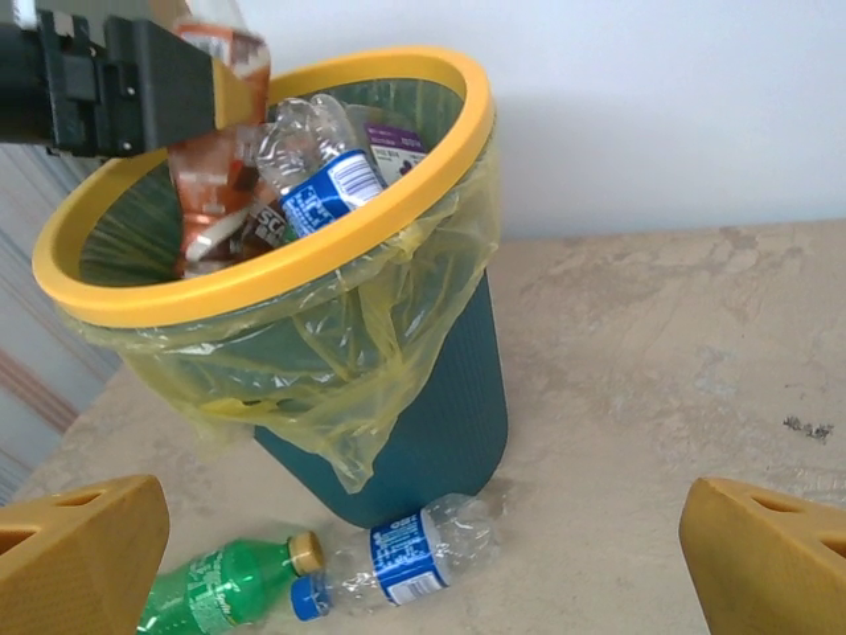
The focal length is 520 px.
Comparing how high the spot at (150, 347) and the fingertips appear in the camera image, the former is higher.
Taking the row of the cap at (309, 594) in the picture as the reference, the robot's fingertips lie above it.
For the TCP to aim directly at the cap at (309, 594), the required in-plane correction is 8 centimetres left and 28 centimetres down.
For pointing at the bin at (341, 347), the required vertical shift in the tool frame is down.
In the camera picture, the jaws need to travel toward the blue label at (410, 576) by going down.
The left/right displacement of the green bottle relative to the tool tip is 14 centimetres left.
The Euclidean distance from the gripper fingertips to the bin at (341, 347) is 16 centimetres.
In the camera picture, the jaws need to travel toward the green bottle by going down.
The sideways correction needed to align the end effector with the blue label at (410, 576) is 1 centimetre left.
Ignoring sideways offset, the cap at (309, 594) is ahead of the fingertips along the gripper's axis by 17 centimetres.
